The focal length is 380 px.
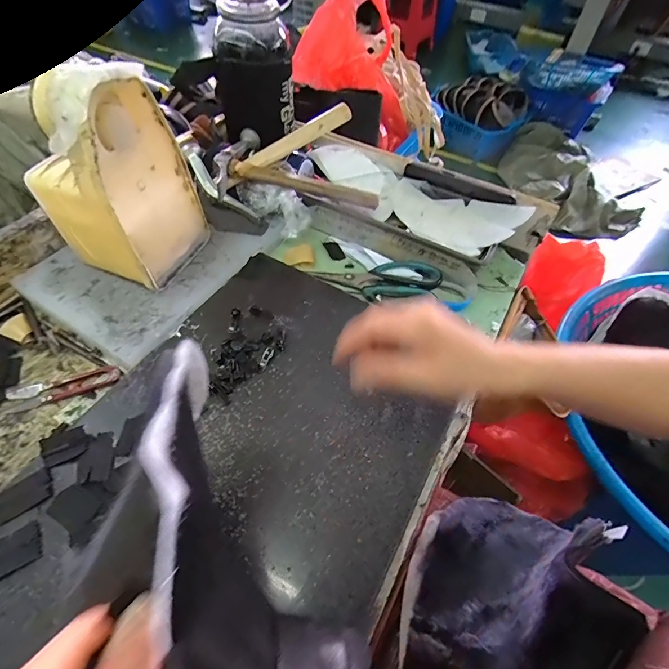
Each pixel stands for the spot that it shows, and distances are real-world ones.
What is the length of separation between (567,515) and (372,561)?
512mm

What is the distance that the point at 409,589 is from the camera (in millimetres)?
368

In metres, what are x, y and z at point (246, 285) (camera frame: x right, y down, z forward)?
(-0.106, -0.059, 0.457)

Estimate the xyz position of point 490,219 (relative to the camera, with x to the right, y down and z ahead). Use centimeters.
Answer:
(21.0, -15.5, 50.9)

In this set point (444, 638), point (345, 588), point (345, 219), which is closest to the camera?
point (345, 588)

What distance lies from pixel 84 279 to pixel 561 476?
2.530 feet

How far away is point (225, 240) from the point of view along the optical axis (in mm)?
503

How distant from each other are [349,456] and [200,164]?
0.427 metres

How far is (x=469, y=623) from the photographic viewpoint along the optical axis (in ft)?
1.070

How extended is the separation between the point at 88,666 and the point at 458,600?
333mm

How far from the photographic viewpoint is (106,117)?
0.325 metres

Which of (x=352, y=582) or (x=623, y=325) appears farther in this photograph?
(x=623, y=325)

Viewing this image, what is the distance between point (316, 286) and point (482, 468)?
39.2 centimetres

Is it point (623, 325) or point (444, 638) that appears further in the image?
point (623, 325)

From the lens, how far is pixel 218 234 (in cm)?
50.9

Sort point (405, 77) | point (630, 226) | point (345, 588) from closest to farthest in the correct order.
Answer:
point (345, 588) → point (405, 77) → point (630, 226)

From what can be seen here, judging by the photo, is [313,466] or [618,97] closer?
[313,466]

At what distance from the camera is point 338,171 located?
1.858 ft

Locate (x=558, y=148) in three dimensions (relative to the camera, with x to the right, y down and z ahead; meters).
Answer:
(1.158, -0.960, 1.944)

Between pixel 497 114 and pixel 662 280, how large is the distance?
152.7cm

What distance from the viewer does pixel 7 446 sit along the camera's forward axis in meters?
0.362

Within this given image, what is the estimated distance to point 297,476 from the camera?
33.1cm

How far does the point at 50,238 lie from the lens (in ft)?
1.519
